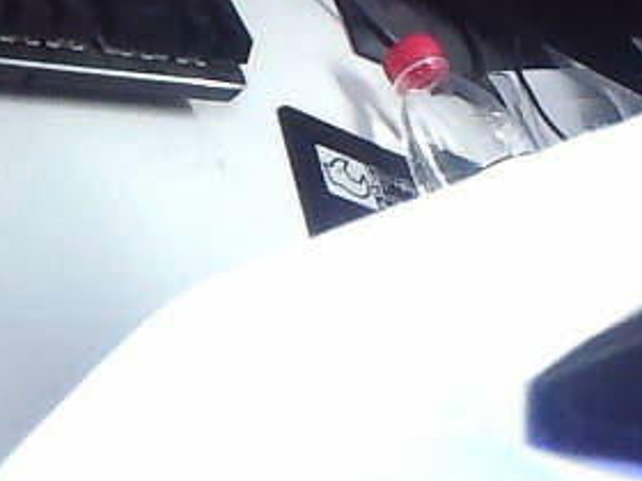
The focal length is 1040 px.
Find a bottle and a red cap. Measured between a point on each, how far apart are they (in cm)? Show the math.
Bottle: pixel (462, 131), depth ≈ 57.5 cm
Red cap: pixel (416, 53), depth ≈ 54.3 cm
Difference in the image plane ≈ 4.7 cm
Depth difference = 57.5 - 54.3 = 3.2 cm
Straight-line distance = sqrt(difference in the image plane^2 + depth difference^2) = sqrt(4.7^2 + 3.2^2) = 5.7 cm
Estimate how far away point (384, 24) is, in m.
0.626
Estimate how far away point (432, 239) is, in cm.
15.8
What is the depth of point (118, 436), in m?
0.147
